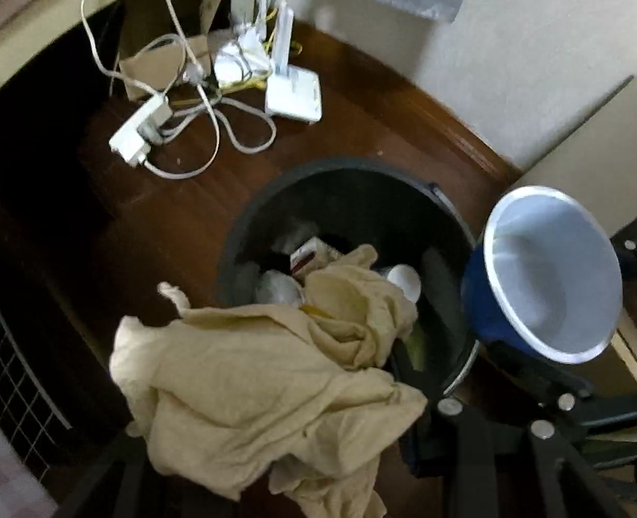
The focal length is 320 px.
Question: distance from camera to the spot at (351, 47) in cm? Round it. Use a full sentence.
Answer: From the look of it, the spot at (351, 47) is 61 centimetres from the camera.

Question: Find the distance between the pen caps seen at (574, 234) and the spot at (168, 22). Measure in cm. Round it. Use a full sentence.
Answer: I can't tell, because I don't see any pen caps.

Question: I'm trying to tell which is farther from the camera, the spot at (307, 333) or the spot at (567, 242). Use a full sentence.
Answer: From the camera's viewpoint, the farther of the spot at (307, 333) and the spot at (567, 242) is the spot at (567, 242).

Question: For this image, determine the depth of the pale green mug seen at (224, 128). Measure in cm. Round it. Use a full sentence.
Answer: I can't see the pale green mug here.

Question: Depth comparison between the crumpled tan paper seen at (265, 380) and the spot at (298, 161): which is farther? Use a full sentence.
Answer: Ranking the crumpled tan paper seen at (265, 380) and the spot at (298, 161) by depth, the farther comes out as the spot at (298, 161).

